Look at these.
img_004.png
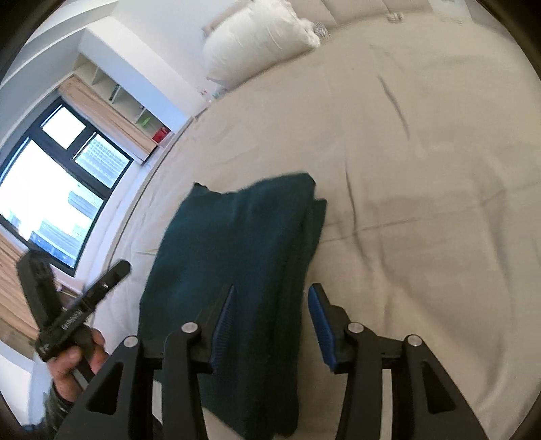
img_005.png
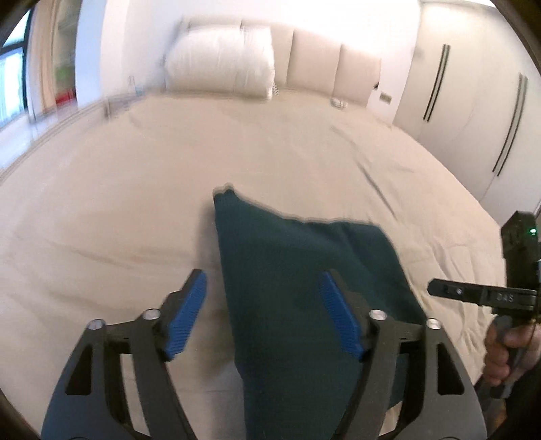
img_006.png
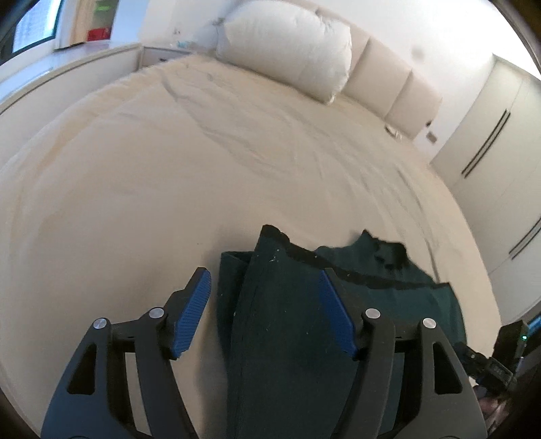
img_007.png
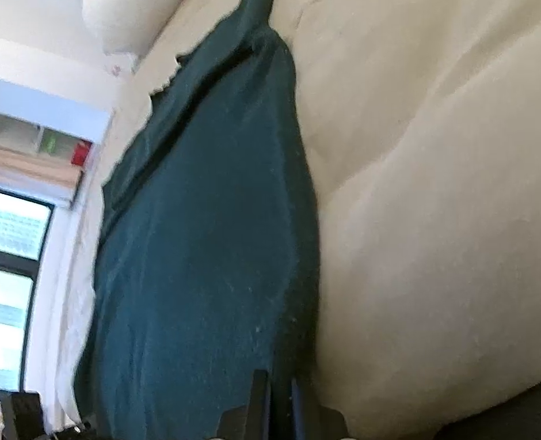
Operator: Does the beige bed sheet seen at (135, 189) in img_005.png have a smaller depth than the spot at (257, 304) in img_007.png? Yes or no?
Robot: no
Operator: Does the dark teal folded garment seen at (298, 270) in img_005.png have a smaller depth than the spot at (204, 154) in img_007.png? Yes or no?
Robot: yes
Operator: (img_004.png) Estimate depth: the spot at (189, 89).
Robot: around 160 centimetres
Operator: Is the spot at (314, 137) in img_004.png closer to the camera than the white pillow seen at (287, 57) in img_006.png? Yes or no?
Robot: yes
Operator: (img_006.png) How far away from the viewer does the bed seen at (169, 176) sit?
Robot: around 23 centimetres
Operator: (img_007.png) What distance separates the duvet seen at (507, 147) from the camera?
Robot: around 9 centimetres
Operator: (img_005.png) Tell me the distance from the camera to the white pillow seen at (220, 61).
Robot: around 82 centimetres
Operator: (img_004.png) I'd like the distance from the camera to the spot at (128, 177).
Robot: around 187 centimetres
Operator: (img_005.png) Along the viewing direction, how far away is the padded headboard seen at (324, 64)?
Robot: around 142 centimetres
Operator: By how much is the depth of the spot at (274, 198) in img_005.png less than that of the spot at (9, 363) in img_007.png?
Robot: 142 centimetres
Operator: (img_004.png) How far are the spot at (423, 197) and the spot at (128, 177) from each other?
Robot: around 249 centimetres
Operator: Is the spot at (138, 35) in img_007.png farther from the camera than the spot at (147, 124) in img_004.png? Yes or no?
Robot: no
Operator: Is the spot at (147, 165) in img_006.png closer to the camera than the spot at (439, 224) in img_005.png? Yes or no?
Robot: yes
